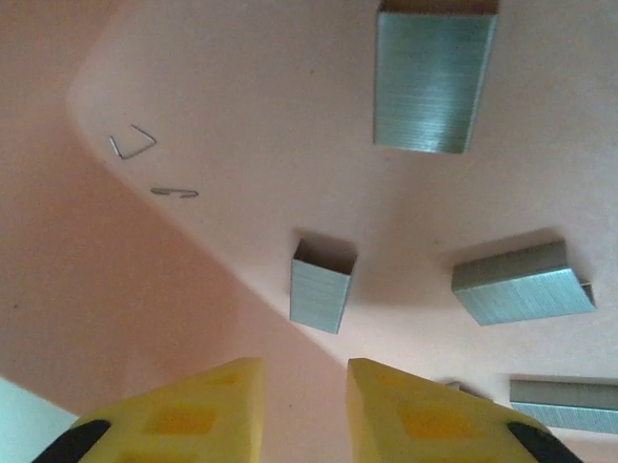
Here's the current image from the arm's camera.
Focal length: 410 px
> Looking at this photo, what's the depth of the spot at pixel column 210, row 174?
[1] 260 millimetres
[2] 84 millimetres
[3] 458 millimetres
[4] 147 millimetres
[2]
> Distance from camera to the staples located at column 433, row 82: does it exceed 30 millimetres?
[1] No
[2] Yes
[2]
> Figure out whether the spot at pixel column 260, row 82 or the spot at pixel column 451, row 299 is nearer the camera.
[1] the spot at pixel column 451, row 299
[2] the spot at pixel column 260, row 82
[2]
> what depth is the spot at pixel column 94, row 166 at
[1] 90 millimetres
[2] 130 millimetres
[1]
> From where this photo was taken, how far away is the spot at pixel column 76, row 79?
[1] 75 millimetres
[2] 17 millimetres
[3] 8 millimetres
[4] 35 millimetres
[1]
> Is it the spot at pixel column 492, row 184 or the spot at pixel column 455, row 372 that's closer to the camera?
[1] the spot at pixel column 492, row 184
[2] the spot at pixel column 455, row 372
[1]
> Estimate the real-world distance between the staples located at column 433, row 82 and the short strip located at column 321, row 287.
[1] 31 millimetres
[2] 53 millimetres
[2]
